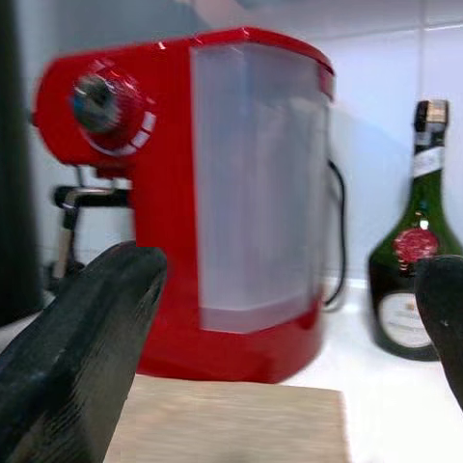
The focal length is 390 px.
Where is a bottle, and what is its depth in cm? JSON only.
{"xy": [421, 235], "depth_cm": 36.1}
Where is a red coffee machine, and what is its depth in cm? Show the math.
Location: (211, 120)
Edge pixels: (170, 376), (186, 38)
Size in pixels = √((186 − 170)² + (376 − 38)²) = 338 px
Real size ≈ 26.8 cm
Depth = focal length × real size / size in pixels = 390 × 26.8 / 338 = 30.9 cm
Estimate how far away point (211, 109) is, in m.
0.290
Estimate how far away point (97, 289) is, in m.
0.070
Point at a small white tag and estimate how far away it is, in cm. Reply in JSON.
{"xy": [427, 161], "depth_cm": 37.0}
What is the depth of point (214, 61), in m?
0.282
